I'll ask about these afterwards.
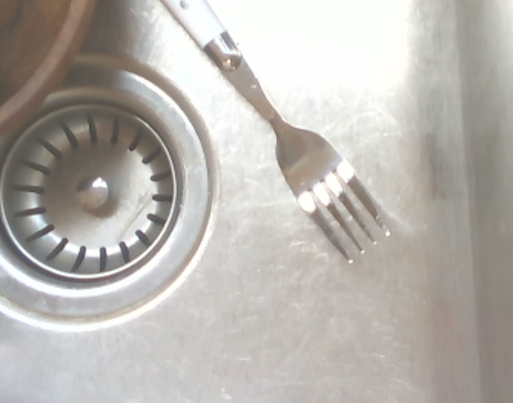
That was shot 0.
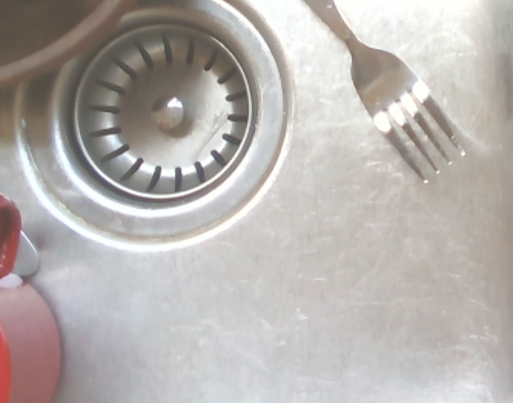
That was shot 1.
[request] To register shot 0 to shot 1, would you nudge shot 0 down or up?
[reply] up
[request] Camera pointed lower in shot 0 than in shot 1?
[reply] no
